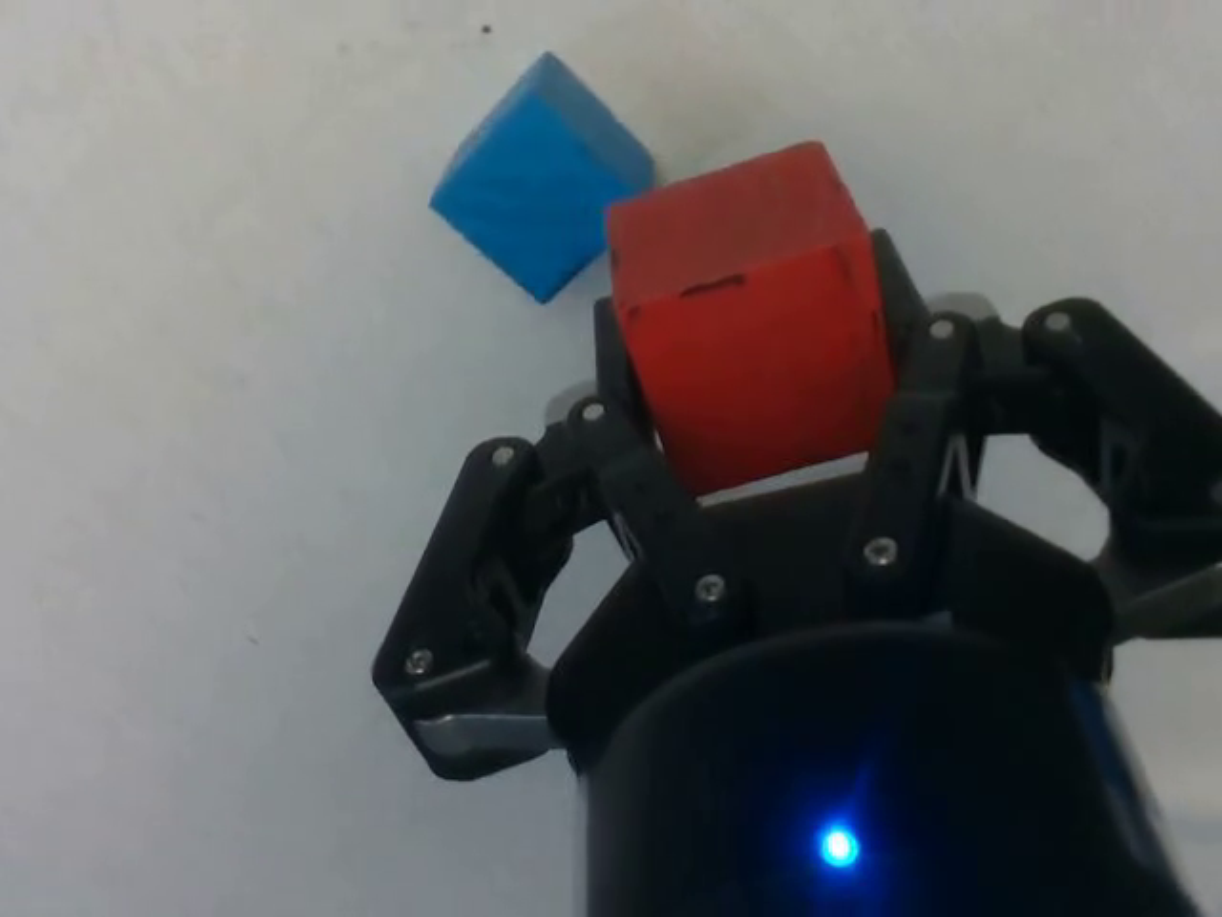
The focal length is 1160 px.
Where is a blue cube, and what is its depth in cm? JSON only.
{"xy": [539, 178], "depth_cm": 35.0}
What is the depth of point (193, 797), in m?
0.585
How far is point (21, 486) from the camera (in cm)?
48.4
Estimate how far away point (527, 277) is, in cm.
36.9
